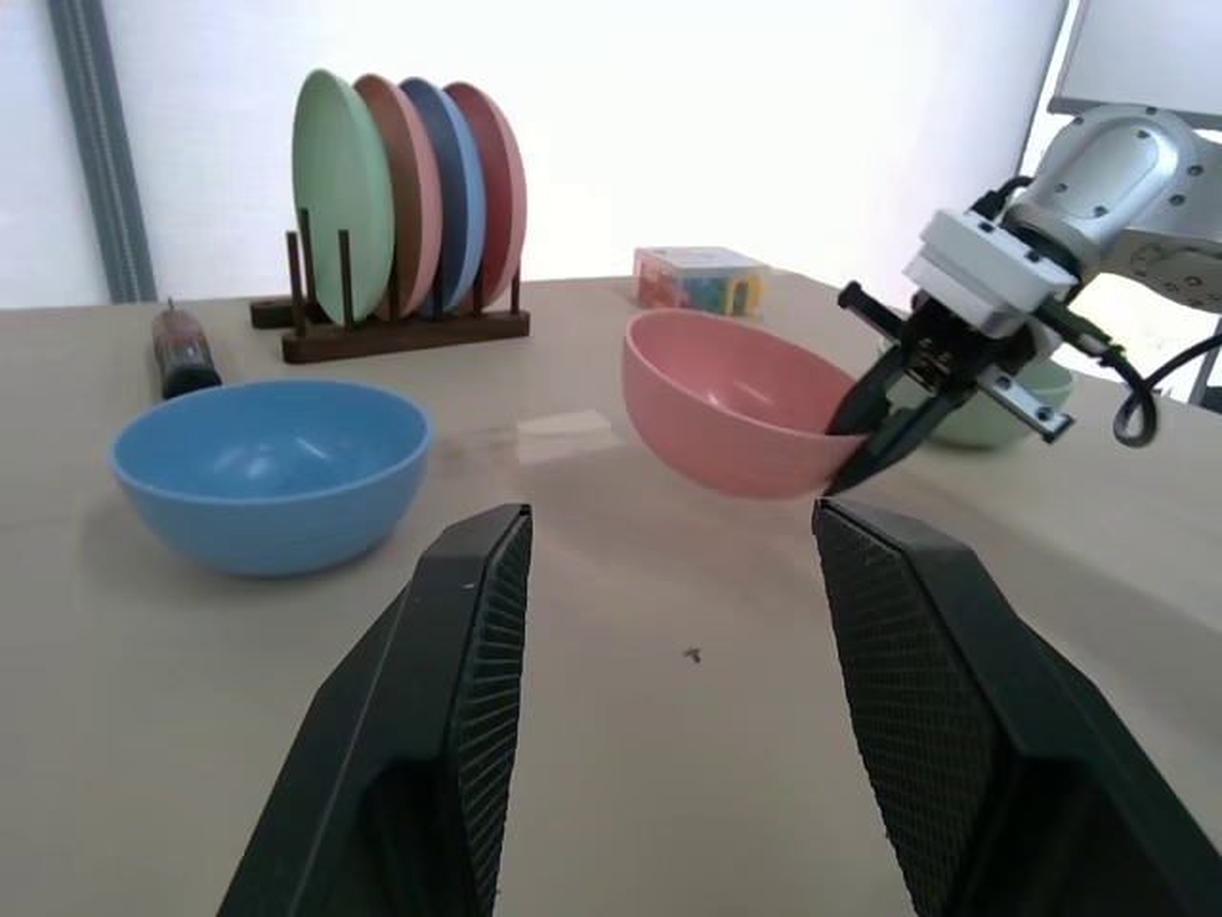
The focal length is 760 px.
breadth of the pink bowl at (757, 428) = 121 millimetres
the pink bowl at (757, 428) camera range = 348 millimetres
